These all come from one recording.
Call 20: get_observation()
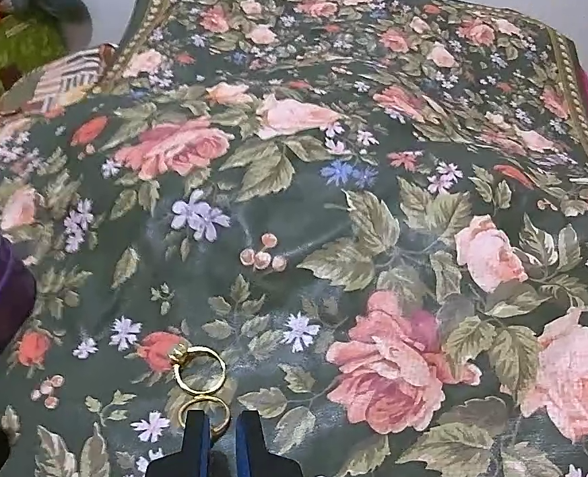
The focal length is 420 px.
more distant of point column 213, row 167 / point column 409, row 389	point column 213, row 167
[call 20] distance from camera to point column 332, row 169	196 millimetres
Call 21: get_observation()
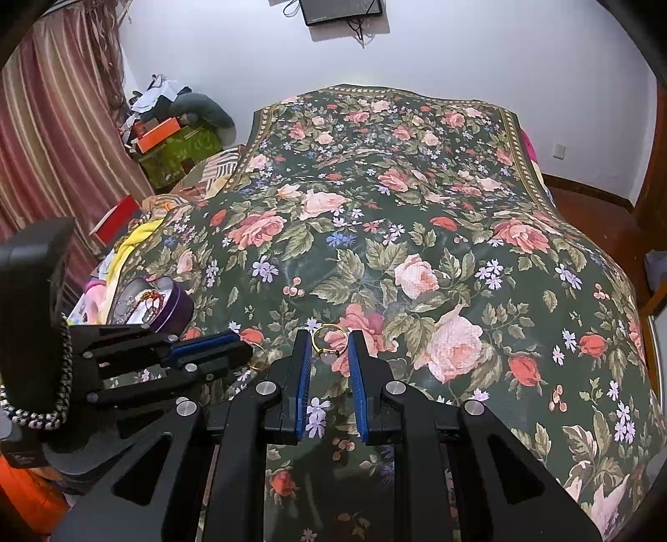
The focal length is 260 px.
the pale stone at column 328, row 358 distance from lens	179 millimetres
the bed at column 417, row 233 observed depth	202 millimetres
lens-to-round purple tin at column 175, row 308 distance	214 millimetres
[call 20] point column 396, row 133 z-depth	259 millimetres
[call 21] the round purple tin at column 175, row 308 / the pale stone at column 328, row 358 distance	150 millimetres
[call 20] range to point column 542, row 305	144 millimetres
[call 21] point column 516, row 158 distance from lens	447 millimetres
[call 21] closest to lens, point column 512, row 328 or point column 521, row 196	point column 512, row 328
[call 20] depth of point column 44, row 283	182 millimetres
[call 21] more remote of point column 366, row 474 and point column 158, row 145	point column 158, row 145
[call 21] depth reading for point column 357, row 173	356 millimetres
